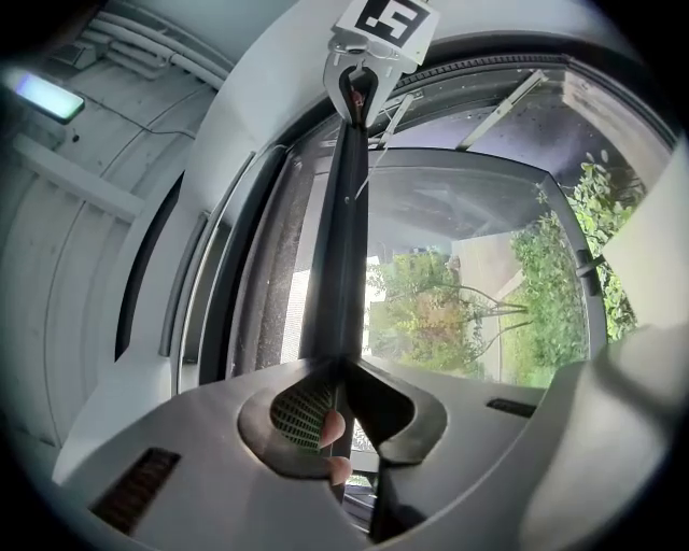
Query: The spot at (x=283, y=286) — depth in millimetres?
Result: It's 301 millimeters away.
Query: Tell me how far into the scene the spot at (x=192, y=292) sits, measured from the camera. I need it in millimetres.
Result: Estimated at 261 millimeters.
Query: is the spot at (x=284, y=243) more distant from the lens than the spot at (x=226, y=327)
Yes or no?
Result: Yes.
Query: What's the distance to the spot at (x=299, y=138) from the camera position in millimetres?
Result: Its depth is about 351 millimeters.
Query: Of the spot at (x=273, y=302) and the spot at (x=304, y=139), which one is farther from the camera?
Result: The more distant is the spot at (x=304, y=139).
